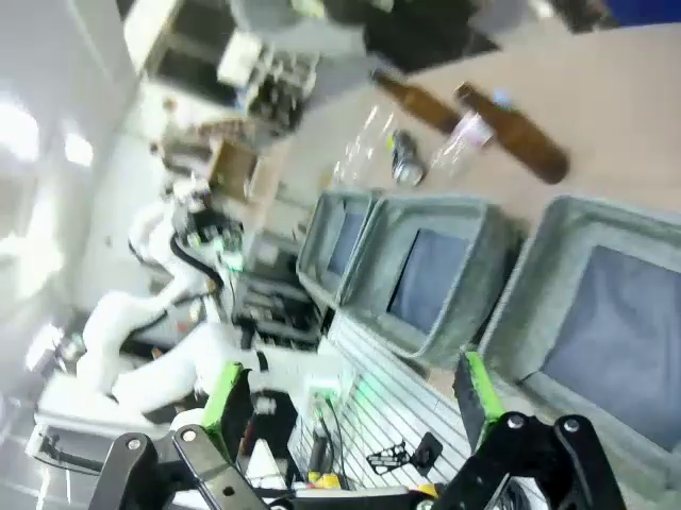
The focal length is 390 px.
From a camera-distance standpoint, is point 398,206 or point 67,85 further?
point 67,85

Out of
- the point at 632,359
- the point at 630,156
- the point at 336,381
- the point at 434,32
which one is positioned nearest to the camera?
the point at 632,359

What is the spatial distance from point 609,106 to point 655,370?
0.339m

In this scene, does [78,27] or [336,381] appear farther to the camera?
[78,27]

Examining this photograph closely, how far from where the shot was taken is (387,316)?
2.278 ft

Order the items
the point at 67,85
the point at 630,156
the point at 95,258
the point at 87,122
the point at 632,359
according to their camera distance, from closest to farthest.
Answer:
the point at 632,359 < the point at 630,156 < the point at 67,85 < the point at 87,122 < the point at 95,258

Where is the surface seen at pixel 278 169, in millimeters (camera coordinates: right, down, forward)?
(-381, -566, 2271)

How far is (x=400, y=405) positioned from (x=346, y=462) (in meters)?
0.249

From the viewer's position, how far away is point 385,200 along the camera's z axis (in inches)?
26.79

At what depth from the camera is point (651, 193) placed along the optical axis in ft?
1.085

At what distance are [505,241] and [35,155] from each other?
11.108 feet

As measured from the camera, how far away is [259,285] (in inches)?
93.07

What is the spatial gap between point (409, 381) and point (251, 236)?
1.733m

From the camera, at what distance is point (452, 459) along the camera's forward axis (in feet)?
2.085

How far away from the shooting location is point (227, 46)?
4914 millimetres

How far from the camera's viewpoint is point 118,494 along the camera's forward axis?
6.9 cm

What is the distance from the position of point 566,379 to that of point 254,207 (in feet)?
7.030

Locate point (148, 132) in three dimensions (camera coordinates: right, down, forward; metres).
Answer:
(-2.717, -1.843, 4.763)

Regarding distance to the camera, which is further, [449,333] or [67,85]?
[67,85]

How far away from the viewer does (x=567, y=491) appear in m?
0.074

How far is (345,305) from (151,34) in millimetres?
5870

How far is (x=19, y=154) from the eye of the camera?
6.711 feet

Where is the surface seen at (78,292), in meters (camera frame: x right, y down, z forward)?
(-3.452, 0.393, 4.241)
